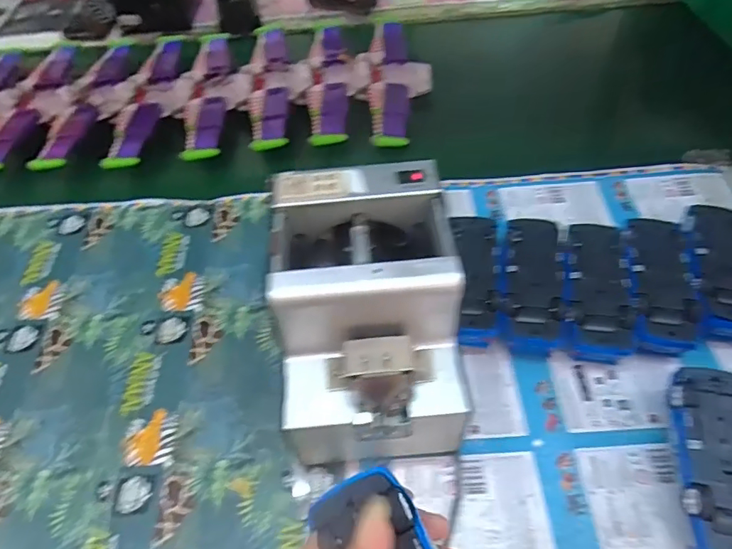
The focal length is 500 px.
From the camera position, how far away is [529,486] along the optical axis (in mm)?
368

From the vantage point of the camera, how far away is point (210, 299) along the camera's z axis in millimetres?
485

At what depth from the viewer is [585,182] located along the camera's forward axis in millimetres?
555

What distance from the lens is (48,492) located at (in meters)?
0.38

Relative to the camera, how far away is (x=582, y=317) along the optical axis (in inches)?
16.20

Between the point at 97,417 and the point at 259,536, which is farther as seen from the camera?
the point at 97,417

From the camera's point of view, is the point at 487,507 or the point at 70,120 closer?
the point at 487,507

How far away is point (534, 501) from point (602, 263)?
21.0cm

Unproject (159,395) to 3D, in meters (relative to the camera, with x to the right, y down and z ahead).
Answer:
(-0.177, 0.104, 0.427)

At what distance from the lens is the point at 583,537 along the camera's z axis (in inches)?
13.64

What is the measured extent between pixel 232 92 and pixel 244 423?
457 mm

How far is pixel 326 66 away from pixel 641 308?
19.97 inches

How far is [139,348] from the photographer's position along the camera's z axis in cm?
45.8

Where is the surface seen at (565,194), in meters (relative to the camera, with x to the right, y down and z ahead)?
(0.219, -0.088, 0.549)

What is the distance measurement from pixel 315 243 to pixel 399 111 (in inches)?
12.13

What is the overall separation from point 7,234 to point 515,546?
0.58 meters

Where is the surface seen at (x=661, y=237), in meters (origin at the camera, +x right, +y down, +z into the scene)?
(0.268, -0.033, 0.452)

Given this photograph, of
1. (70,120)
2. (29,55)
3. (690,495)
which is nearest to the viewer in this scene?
(690,495)

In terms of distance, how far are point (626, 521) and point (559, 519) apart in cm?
4.6

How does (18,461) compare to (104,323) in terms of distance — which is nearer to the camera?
(18,461)

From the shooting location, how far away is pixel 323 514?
0.26 metres

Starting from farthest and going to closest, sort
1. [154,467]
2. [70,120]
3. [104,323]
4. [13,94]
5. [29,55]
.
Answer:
[29,55], [13,94], [70,120], [104,323], [154,467]

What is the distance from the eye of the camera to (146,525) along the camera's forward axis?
0.37 metres
